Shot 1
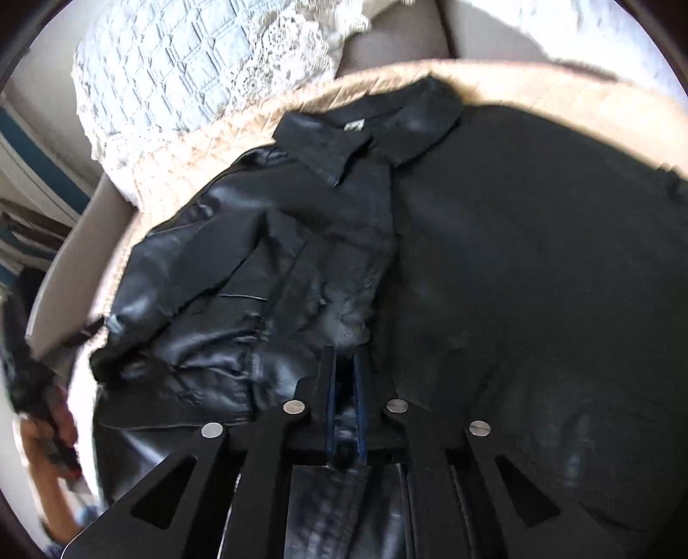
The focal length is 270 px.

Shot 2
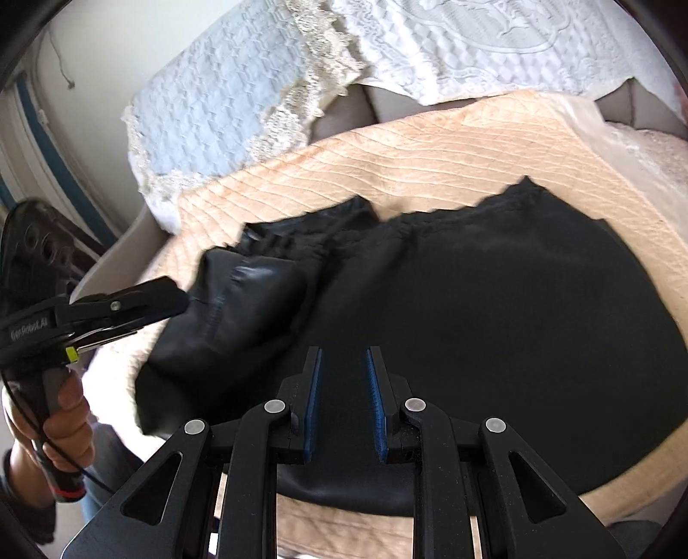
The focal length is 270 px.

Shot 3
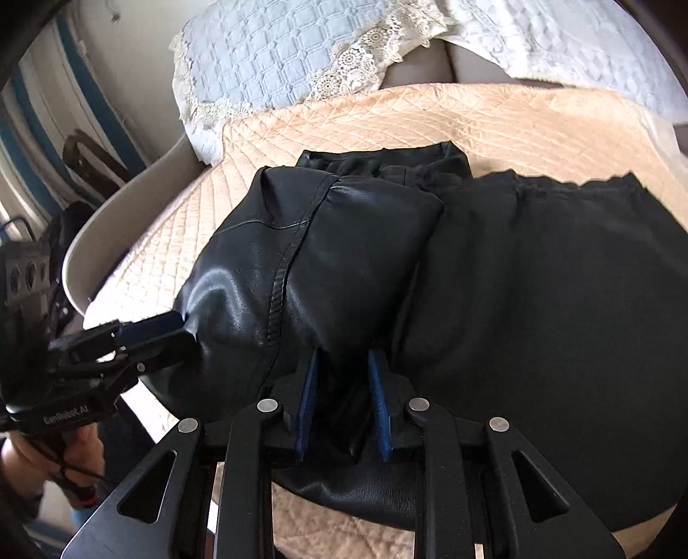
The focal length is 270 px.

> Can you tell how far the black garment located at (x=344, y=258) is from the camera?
Around 5.0 inches
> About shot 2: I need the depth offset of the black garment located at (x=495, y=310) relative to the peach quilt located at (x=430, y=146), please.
Around -9.1 inches
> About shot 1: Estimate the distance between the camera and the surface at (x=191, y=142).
Around 12.6 inches
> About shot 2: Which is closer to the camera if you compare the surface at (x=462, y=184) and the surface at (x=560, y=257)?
The surface at (x=560, y=257)
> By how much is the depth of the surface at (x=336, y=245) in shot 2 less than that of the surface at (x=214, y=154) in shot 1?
2.2 inches
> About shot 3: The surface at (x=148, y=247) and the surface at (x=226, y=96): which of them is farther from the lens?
The surface at (x=226, y=96)
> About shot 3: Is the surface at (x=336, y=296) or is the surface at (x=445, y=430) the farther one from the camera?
The surface at (x=336, y=296)
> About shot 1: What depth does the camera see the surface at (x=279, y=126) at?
Around 10.3 inches
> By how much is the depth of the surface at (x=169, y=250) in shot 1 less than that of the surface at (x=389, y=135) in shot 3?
4.8 inches
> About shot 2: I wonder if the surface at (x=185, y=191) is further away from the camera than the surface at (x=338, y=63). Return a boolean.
True
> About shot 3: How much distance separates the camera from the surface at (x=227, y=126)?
Around 19.4 inches
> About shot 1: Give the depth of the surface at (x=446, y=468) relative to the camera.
Around 2.0 inches
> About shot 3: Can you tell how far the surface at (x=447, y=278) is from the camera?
Around 5.0 inches
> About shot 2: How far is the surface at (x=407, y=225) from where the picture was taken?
Around 9.7 inches
